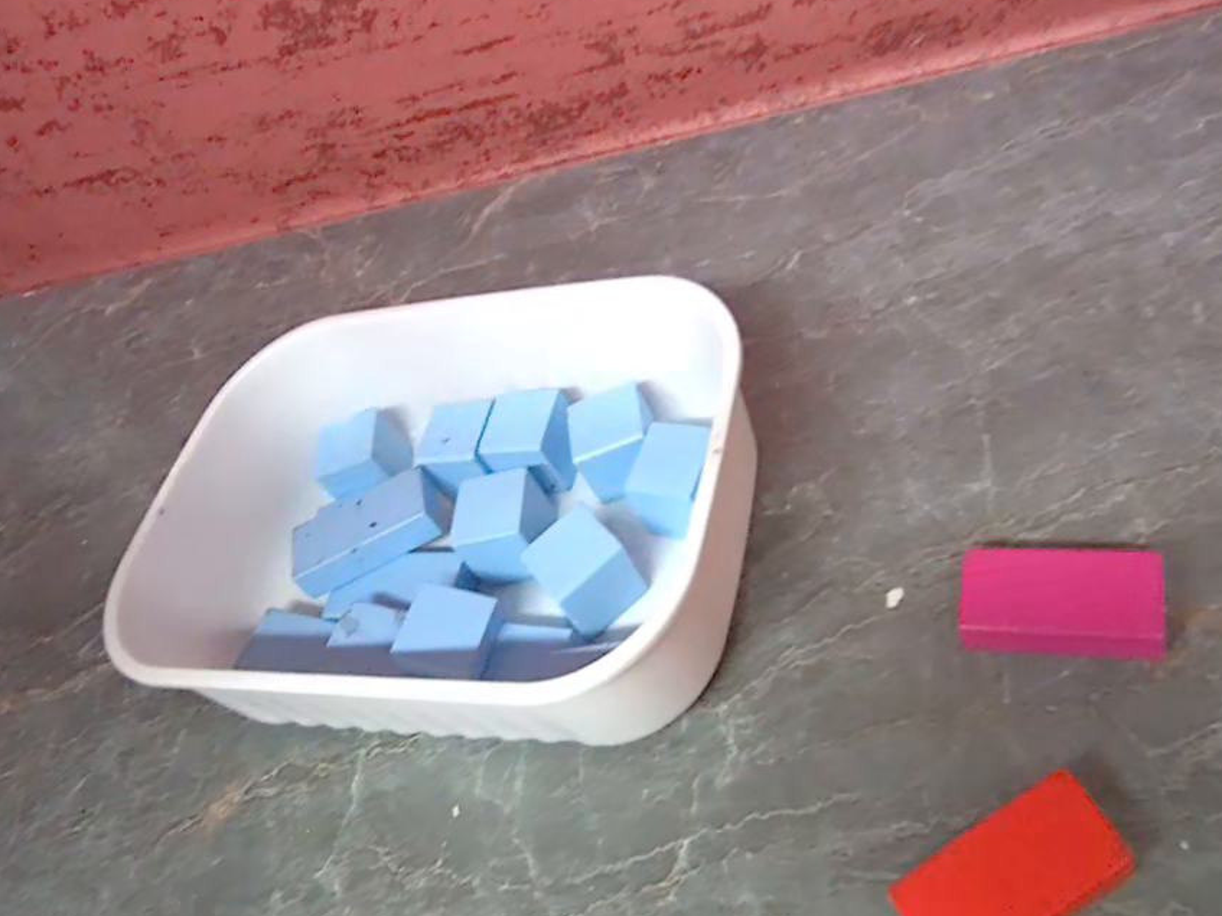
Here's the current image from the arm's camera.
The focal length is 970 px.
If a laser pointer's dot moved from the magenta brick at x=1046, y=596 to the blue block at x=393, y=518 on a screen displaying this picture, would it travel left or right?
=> left
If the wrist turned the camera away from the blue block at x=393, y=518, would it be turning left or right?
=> right
